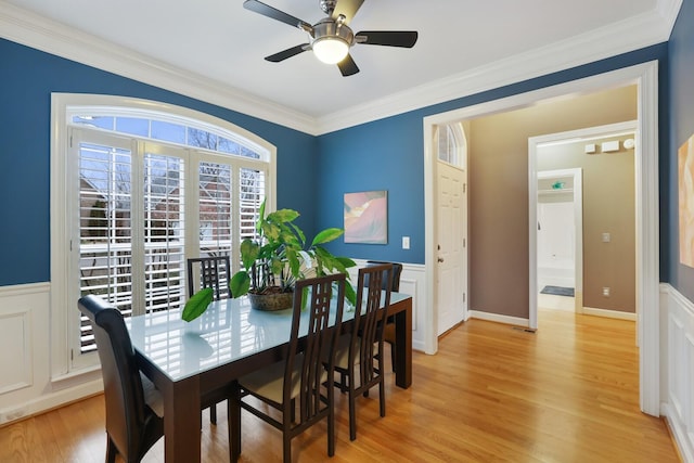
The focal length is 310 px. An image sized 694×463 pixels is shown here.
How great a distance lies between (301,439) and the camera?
1.96 metres

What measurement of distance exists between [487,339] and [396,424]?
203 centimetres

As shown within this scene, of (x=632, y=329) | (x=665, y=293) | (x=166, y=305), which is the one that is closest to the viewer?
(x=665, y=293)

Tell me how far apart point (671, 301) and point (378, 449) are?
7.02 ft

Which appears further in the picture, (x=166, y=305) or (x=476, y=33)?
(x=166, y=305)

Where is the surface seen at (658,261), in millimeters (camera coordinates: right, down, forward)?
(2197, 214, 2184)

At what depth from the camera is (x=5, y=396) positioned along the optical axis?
2.16 meters

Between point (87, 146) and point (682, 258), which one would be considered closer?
point (682, 258)

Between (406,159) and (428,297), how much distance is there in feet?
5.13

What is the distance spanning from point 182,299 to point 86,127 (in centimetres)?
167

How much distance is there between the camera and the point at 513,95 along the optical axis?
2.80 meters

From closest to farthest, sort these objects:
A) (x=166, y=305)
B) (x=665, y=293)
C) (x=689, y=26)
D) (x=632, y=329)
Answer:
(x=689, y=26) → (x=665, y=293) → (x=166, y=305) → (x=632, y=329)

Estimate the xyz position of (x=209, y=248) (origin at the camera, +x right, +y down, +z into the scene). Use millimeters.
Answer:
(-1459, 185, 3295)

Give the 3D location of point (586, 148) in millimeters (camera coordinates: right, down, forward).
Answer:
(3548, -1239, 4598)

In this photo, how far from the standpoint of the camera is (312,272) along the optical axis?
4090mm

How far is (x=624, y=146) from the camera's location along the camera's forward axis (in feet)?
14.1

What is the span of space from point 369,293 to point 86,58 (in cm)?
287

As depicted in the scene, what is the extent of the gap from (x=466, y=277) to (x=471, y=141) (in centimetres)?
200

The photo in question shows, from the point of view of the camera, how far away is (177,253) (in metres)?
3.01

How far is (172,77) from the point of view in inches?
116

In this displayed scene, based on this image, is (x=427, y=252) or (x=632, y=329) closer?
(x=427, y=252)

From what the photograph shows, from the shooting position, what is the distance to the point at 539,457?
5.96 feet

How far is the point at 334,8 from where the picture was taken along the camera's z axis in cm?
191
